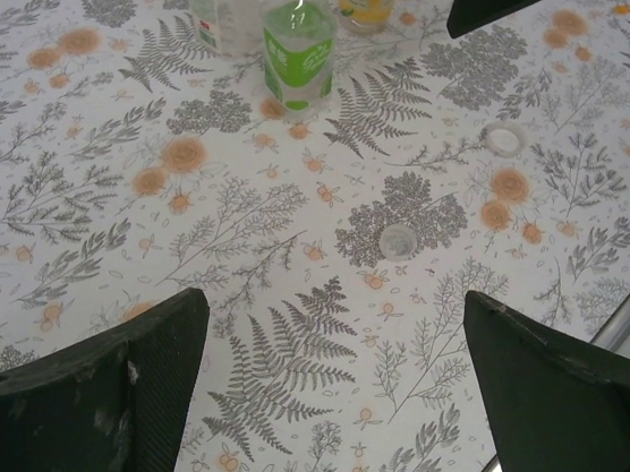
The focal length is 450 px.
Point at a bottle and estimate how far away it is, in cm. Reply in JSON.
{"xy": [300, 25], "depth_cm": 36.3}
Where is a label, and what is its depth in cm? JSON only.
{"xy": [202, 0], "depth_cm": 42.8}
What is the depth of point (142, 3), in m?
0.51
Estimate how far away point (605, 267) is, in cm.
41.8
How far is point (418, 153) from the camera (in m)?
0.46
